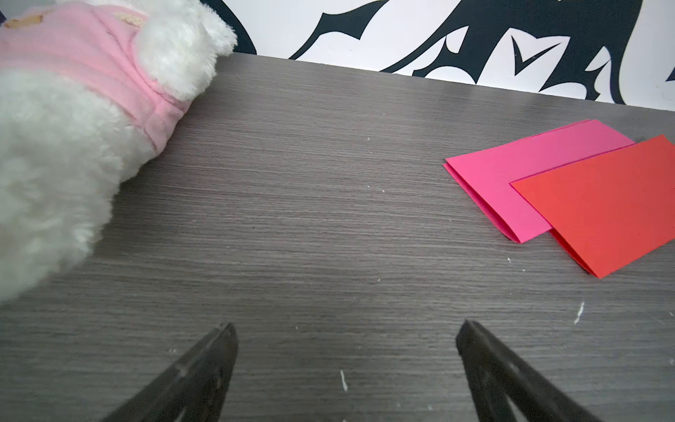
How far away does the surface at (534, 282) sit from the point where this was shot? approx. 19.0 cm
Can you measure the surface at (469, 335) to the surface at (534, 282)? approx. 14.6 cm
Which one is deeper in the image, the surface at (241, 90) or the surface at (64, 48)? the surface at (241, 90)
